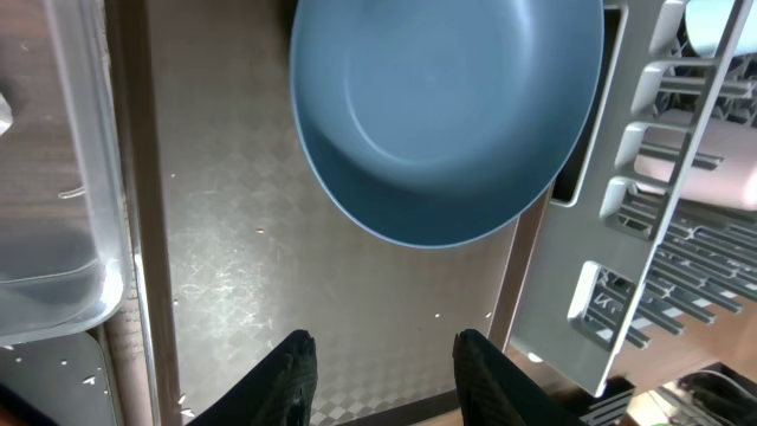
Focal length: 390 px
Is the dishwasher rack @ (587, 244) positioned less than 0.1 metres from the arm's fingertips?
no
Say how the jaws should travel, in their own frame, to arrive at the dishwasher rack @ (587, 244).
right: 0.165 metres, then down: 0.084 metres, then forward: 0.194 metres
